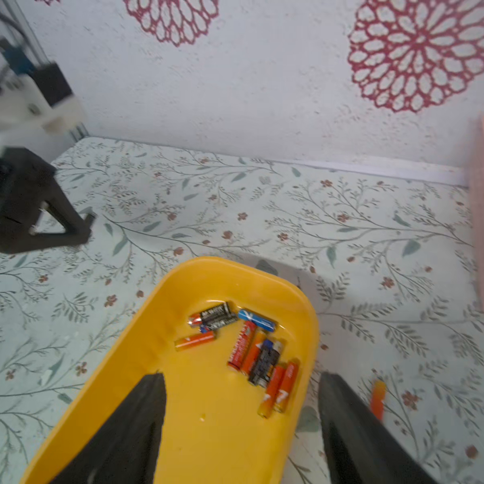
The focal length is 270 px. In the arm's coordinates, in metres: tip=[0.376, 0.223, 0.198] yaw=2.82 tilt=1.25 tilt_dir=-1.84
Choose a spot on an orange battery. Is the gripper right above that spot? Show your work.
Orange battery: pixel (266, 405)
Spot straight below the gripper: (278, 469)
Error right in the image ≈ -0.007 m
Error up in the image ≈ 0.042 m
Image right, in the arm's axes = (cos(yaw), sin(yaw)) = (cos(2.82), sin(2.82)) = (-0.949, 0.316)
Image up, in the arm's axes = (-sin(yaw), cos(yaw)) = (-0.316, -0.949)
Move = error right × image right + error up × image up = -0.007 × (-0.949, 0.316) + 0.042 × (-0.316, -0.949) = (-0.007, -0.042) m
New position = tip + move = (0.376, 0.223) + (-0.007, -0.042) = (0.369, 0.181) m
Distance to move = √((-0.007)² + (-0.042)²) = 0.043 m
Lined up (within 0.02 m)? 0.043 ≥ 0.02, so no
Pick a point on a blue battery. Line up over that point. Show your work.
Blue battery: pixel (245, 315)
Spot straight below the gripper: (278, 469)
Error right in the image ≈ -0.026 m
Error up in the image ≈ 0.127 m
Image right, in the arm's axes = (cos(yaw), sin(yaw)) = (cos(2.82), sin(2.82)) = (-0.949, 0.316)
Image up, in the arm's axes = (-sin(yaw), cos(yaw)) = (-0.316, -0.949)
Move = error right × image right + error up × image up = -0.026 × (-0.949, 0.316) + 0.127 × (-0.316, -0.949) = (-0.015, -0.129) m
New position = tip + move = (0.376, 0.223) + (-0.015, -0.129) = (0.361, 0.094) m
Distance to move = √((-0.015)² + (-0.129)²) = 0.130 m
Already lined up (within 0.02 m)? 0.130 ≥ 0.02, so no
